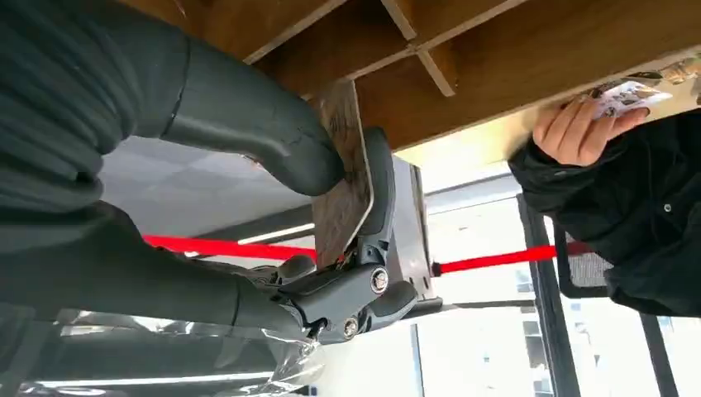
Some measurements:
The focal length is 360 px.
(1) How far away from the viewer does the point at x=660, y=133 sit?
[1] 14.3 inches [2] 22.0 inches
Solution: 2
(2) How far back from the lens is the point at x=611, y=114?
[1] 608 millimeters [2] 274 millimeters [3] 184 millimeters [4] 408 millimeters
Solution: 4
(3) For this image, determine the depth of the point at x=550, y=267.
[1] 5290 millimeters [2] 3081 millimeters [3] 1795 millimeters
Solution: 2
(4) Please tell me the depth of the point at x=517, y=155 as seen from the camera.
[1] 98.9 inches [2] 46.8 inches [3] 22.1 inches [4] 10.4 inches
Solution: 3
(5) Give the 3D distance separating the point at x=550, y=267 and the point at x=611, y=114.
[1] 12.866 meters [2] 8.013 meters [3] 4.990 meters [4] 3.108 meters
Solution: 4
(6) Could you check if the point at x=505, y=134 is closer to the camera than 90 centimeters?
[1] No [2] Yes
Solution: 2
